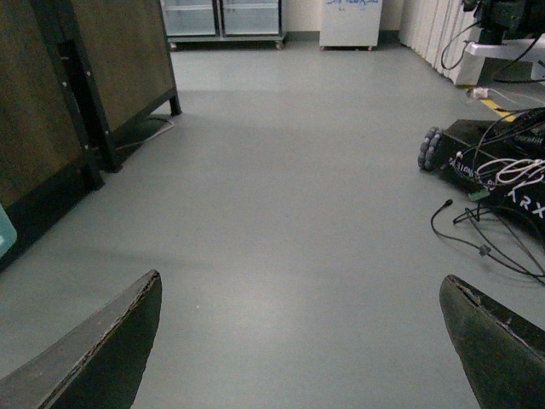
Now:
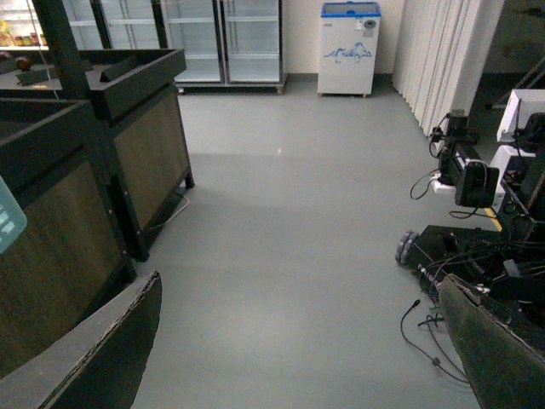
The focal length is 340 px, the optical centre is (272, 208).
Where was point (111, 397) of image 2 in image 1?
on the gripper
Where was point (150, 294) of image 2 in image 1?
on the gripper
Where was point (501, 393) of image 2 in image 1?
on the gripper
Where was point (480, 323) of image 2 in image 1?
on the gripper
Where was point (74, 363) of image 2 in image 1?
on the gripper
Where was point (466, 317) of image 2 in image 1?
on the gripper
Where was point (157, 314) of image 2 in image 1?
on the gripper
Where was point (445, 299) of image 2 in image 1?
on the gripper
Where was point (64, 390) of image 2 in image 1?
on the gripper
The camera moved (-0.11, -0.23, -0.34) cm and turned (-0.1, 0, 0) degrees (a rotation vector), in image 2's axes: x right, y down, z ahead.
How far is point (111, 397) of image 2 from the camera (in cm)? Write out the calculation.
Same point in image 1: it moves with the camera, so can't triangulate
Depth ≈ 7.5 cm
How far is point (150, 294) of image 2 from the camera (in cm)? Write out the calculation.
Same point in image 1: it moves with the camera, so can't triangulate
Depth ≈ 9.0 cm
